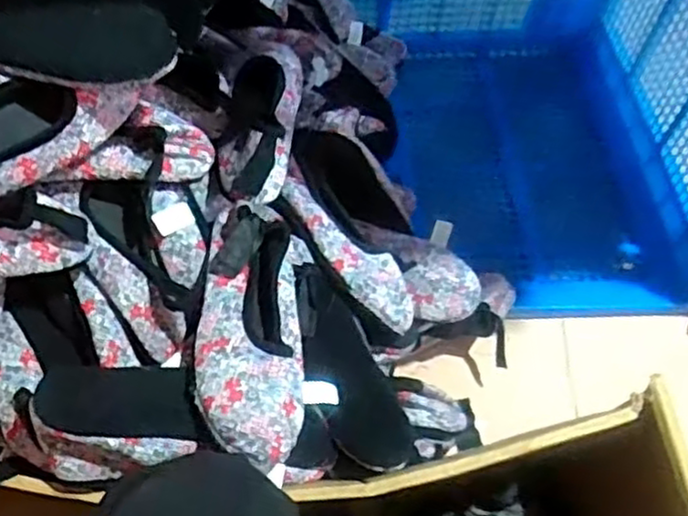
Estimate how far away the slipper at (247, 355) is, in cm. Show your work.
Opposite edges: (249, 205), (249, 458)
Actual size across the view: about 21.2 cm
Size in the image = 458 - 205 = 253 px
Focal length: about 730 px
Distance = focal length * actual size / size in the image = 730 * 21.2 / 253 = 61.2 cm
